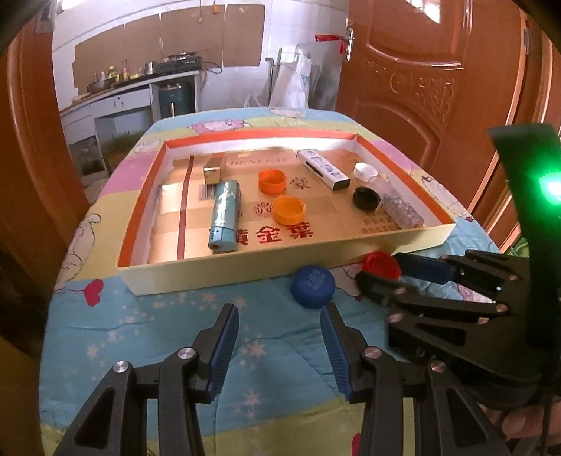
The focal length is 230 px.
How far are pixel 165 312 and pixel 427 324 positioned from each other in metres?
0.154

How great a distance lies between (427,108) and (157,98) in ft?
5.379

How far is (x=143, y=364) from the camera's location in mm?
103

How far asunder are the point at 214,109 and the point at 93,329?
81.11 inches

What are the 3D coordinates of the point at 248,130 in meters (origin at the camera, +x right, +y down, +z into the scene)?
(-0.045, -0.139, 0.303)

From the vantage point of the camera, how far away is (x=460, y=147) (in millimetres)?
457

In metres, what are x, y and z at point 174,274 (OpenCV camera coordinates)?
(-0.068, 0.029, 0.133)

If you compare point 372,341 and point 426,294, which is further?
point 426,294

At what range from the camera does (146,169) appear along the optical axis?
27.9cm

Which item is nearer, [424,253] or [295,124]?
[424,253]

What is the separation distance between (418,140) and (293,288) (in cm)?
71.9

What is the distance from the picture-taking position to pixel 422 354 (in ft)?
0.236

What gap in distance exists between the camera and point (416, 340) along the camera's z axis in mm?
75

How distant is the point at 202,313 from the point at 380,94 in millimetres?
935

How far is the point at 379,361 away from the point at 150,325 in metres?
0.137

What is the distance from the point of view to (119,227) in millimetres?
188

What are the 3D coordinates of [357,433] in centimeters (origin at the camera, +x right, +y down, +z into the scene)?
(4.4, 11.5, 8.3)

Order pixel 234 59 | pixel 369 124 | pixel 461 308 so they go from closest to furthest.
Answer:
1. pixel 461 308
2. pixel 369 124
3. pixel 234 59

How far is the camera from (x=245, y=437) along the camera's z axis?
0.081 metres

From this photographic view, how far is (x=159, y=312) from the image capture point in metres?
0.132

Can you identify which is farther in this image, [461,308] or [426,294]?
[426,294]

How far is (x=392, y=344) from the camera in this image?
0.287ft

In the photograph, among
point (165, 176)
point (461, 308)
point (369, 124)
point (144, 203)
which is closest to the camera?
point (461, 308)
